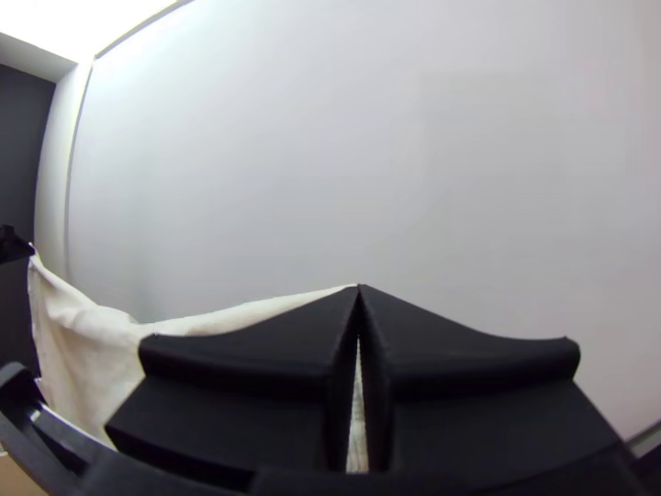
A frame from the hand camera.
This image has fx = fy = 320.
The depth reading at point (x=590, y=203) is 36.0 cm.
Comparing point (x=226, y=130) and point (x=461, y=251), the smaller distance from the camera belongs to point (x=461, y=251).
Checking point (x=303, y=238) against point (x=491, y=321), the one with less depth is point (x=491, y=321).
